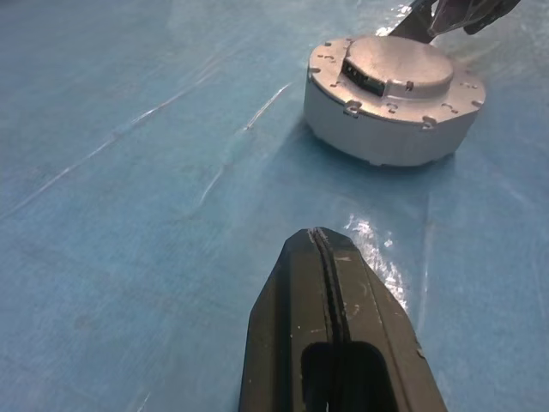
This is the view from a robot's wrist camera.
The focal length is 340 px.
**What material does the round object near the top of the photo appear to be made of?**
The round object appears to be made of metal.

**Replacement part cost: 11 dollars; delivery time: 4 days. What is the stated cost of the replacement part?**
The stated cost of the replacement part is 11 dollars.

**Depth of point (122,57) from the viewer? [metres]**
0.273 m

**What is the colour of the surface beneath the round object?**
The surface is blue.

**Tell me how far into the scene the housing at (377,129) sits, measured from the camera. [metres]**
0.163 m

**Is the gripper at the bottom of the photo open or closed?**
The gripper appears to be closed, as its jaws meet along a narrow seam.

